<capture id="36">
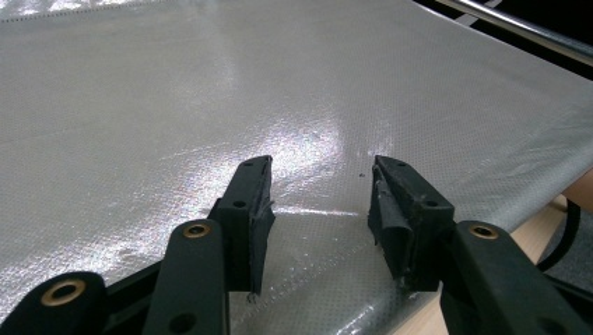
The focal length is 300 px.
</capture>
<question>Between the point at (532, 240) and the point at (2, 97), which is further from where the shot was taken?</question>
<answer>the point at (532, 240)</answer>
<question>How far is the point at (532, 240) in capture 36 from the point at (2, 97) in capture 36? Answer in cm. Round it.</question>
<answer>51 cm</answer>
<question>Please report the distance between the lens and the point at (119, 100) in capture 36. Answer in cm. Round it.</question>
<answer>24 cm</answer>
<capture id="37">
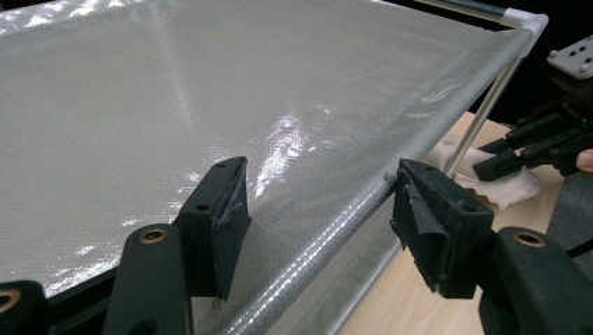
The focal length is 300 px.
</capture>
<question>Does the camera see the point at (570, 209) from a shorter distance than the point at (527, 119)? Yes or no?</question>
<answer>no</answer>
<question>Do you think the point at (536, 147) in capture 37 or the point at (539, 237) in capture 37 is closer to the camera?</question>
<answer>the point at (539, 237) in capture 37</answer>
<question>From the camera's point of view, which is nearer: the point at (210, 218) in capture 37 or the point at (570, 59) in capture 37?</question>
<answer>the point at (210, 218) in capture 37</answer>
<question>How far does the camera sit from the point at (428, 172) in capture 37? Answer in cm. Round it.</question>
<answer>10 cm</answer>
